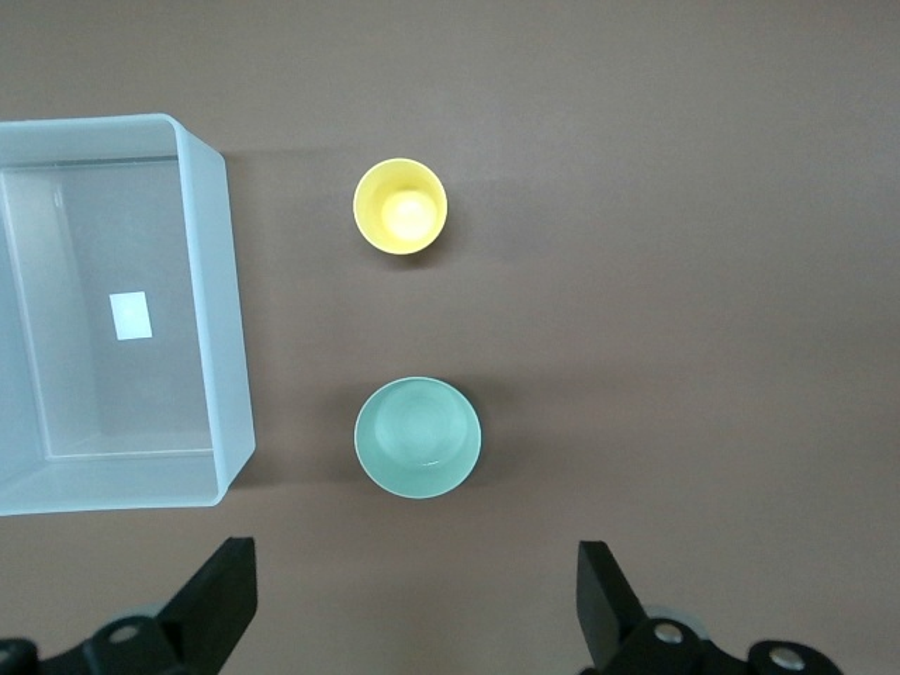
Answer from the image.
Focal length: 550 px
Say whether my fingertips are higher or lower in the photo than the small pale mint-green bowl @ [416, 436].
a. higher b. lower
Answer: b
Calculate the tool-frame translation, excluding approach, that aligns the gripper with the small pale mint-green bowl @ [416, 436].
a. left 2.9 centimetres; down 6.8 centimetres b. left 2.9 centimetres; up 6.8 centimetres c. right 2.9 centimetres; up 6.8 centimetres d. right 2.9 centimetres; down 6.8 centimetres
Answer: a
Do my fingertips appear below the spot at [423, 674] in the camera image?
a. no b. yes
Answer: a
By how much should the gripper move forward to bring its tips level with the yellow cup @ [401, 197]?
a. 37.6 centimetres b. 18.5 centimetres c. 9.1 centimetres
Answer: a
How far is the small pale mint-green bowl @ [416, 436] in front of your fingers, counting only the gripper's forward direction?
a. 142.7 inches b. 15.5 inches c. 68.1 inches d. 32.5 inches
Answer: b
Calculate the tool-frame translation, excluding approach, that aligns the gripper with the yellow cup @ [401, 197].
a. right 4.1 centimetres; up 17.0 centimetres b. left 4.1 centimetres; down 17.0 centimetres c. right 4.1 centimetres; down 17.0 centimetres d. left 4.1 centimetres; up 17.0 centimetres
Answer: d
